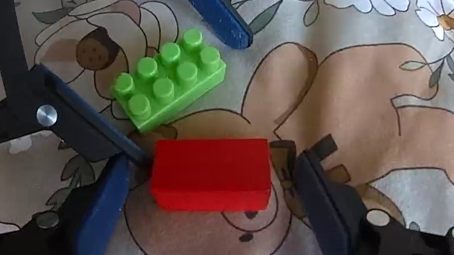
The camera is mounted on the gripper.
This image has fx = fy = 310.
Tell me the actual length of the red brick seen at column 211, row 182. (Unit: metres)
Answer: Roughly 0.039 metres.
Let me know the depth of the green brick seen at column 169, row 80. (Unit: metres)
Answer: It's 0.111 metres away.
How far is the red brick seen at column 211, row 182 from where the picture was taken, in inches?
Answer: 3.7 inches, roughly.
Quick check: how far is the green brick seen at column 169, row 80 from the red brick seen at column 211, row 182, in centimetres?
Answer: About 3.9 centimetres apart.
